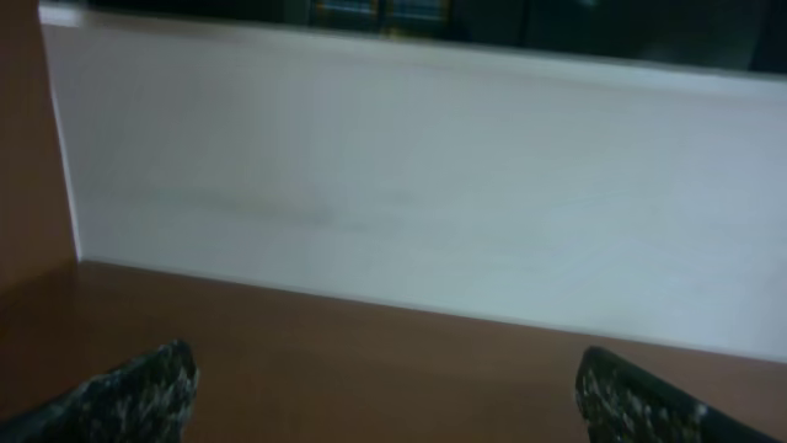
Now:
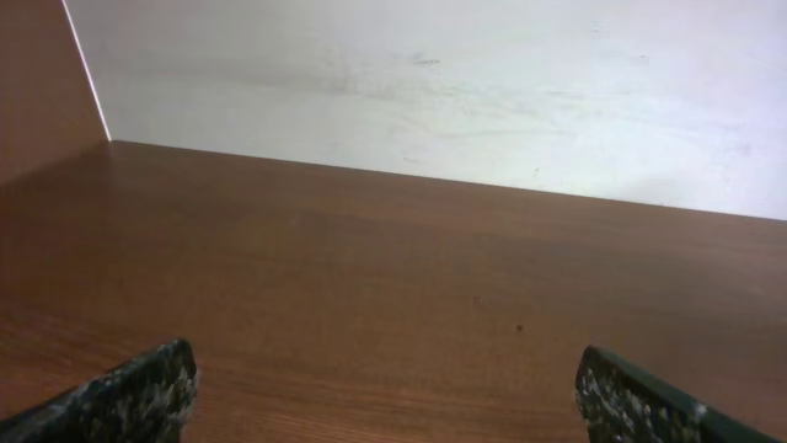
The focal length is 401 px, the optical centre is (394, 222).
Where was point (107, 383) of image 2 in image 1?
on the gripper
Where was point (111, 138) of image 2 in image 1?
[81, 258]
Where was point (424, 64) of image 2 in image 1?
[402, 202]
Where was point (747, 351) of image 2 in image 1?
out of view
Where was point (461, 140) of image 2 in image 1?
[437, 272]
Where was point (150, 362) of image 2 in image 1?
on the gripper
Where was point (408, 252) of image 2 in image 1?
[382, 401]
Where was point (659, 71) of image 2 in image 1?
[618, 217]
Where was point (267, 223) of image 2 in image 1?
[234, 363]
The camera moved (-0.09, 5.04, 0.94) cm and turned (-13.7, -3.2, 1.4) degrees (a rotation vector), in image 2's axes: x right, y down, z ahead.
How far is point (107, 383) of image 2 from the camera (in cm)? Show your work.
In image 1: it moves with the camera, so can't triangulate
Estimated depth ≈ 6.8 cm
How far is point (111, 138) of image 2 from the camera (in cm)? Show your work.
In image 1: (81, 258)
Lens distortion: small
With the camera's turn undone = (81, 258) rotated by (13.7, 3.2, -1.4) degrees = (114, 169)
Shift in y = 169 − 138 = 31 px
Pixels from centre = 169 − 222 = -53 px
Depth = (focal length × move down − pixels from centre × move ahead) / shift = (401 × 5.04 − (-53) × 0.94) / 31 = (2021.04 − (-49.82)) / 31 = 2070.86 / 31 = 66.8 cm
